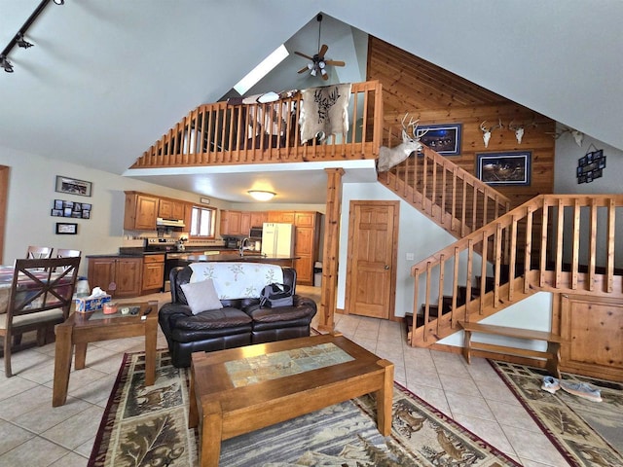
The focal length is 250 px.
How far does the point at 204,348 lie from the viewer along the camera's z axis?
97.3 inches

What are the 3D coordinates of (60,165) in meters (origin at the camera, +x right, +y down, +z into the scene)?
(-4.10, -1.11, 4.16)

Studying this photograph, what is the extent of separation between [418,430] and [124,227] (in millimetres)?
5723

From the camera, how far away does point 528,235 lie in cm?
289

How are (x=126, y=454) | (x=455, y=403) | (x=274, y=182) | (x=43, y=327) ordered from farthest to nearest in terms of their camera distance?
(x=274, y=182), (x=43, y=327), (x=455, y=403), (x=126, y=454)

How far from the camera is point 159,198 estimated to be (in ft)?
17.5

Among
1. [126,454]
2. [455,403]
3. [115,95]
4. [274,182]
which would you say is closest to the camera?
[126,454]

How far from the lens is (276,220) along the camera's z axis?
7387 mm

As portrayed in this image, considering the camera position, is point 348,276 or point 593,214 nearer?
point 593,214

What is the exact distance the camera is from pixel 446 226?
4109mm

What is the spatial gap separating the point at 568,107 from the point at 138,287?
22.5ft

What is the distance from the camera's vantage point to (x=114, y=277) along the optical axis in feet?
15.1

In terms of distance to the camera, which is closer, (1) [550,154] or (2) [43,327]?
(2) [43,327]

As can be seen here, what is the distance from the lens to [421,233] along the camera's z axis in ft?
14.0

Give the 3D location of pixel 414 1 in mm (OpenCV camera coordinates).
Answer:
(1060, -2397, 2627)

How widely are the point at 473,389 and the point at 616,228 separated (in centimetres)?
304

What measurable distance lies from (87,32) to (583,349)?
6282 millimetres

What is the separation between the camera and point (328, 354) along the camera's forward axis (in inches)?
75.0

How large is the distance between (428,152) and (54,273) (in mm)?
5306

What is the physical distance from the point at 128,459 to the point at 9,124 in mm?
4441

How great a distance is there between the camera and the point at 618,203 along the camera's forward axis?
261cm

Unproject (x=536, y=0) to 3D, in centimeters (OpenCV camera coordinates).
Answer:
(184, -191, 208)

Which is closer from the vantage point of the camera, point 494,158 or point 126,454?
point 126,454
